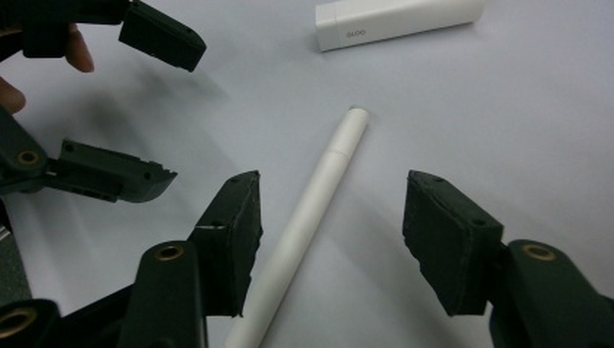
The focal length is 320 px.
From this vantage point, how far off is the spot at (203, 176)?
165 millimeters.
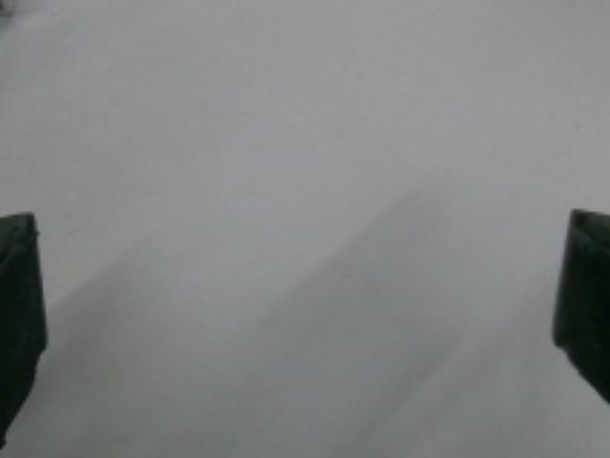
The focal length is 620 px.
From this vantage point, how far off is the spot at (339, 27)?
145 millimeters.
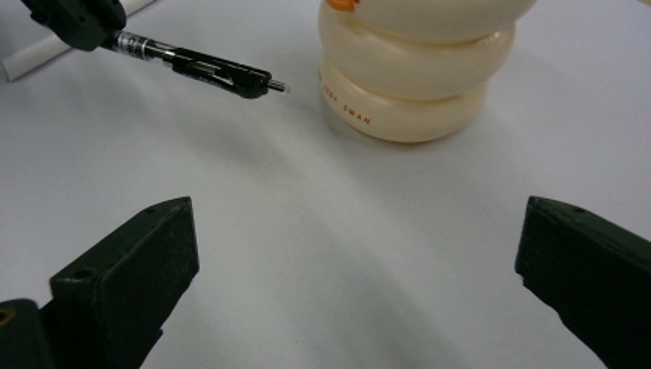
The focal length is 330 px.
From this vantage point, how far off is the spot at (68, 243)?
159 millimeters.
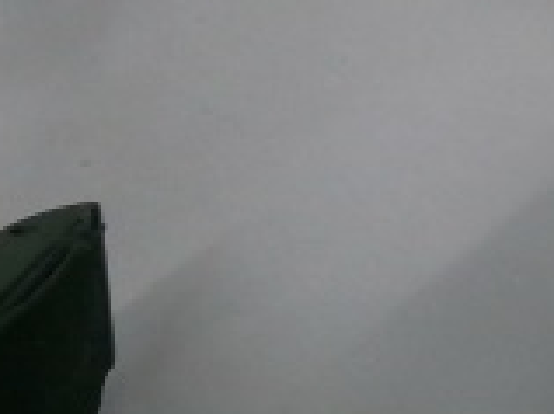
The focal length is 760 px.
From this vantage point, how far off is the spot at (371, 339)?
114 millimeters.
